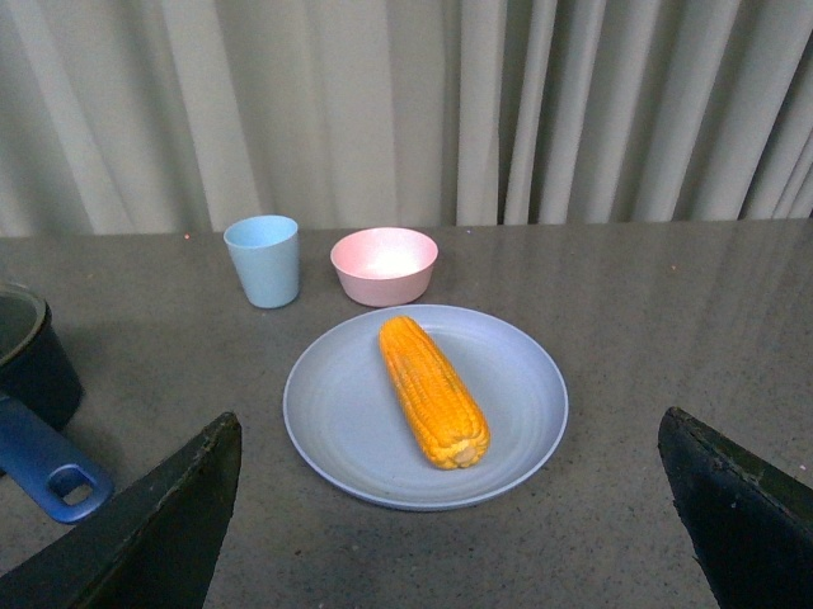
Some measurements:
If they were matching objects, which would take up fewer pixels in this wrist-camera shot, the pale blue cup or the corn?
the pale blue cup

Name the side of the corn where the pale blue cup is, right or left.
left

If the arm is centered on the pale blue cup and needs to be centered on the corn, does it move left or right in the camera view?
right

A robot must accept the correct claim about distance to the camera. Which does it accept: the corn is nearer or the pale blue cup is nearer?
the corn is nearer

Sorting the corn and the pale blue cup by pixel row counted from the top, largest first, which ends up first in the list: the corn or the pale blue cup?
the corn

